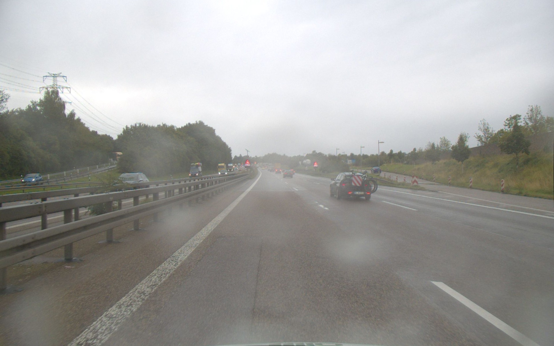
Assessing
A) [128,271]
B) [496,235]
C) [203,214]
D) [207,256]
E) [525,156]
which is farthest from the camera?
[525,156]

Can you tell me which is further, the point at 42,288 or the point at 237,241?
the point at 237,241

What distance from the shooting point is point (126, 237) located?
10.8m

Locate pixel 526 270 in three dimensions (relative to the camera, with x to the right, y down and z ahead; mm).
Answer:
(3887, 1510, 7388)

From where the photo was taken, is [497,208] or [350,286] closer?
[350,286]

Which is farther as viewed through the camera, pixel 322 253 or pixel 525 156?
pixel 525 156

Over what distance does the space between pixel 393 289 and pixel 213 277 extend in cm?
253

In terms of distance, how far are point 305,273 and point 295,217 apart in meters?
8.26

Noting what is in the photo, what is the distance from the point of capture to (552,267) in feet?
25.0

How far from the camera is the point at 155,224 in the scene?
13214mm

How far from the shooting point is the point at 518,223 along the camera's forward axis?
14323 millimetres

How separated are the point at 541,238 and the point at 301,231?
5.63 m

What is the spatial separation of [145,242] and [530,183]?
3913cm

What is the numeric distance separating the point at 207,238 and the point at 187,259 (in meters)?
2.26

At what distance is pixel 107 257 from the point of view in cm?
840

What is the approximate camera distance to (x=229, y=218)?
14.7m

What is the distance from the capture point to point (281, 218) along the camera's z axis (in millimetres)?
15124

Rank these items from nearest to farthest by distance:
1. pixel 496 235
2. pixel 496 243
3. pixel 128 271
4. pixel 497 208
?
1. pixel 128 271
2. pixel 496 243
3. pixel 496 235
4. pixel 497 208

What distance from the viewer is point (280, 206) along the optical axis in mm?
20303

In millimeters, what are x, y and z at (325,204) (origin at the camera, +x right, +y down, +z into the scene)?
(2086, 1523, 21857)

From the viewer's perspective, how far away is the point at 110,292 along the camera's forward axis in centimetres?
591

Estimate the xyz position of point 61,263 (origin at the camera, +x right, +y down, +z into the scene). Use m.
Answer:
(-3.54, 1.43, 7.49)

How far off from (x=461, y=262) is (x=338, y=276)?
263 cm
